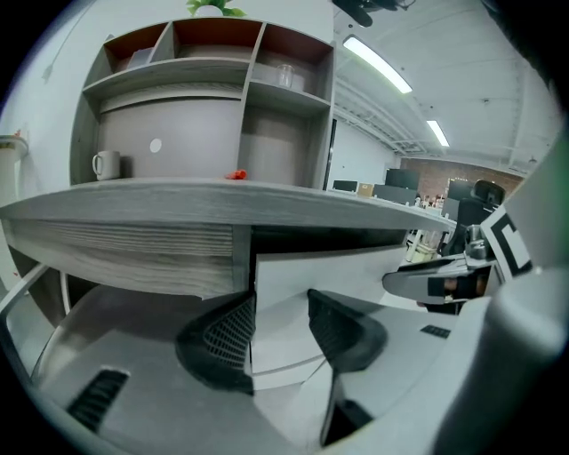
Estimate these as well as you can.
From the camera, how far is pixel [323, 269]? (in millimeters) 97 millimeters.
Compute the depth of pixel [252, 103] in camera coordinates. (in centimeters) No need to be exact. 33 centimeters.
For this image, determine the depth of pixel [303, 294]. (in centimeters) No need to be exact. 10 centimeters.
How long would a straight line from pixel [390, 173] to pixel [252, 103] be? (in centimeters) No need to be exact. 255 centimeters.
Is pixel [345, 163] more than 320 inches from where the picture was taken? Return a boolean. False
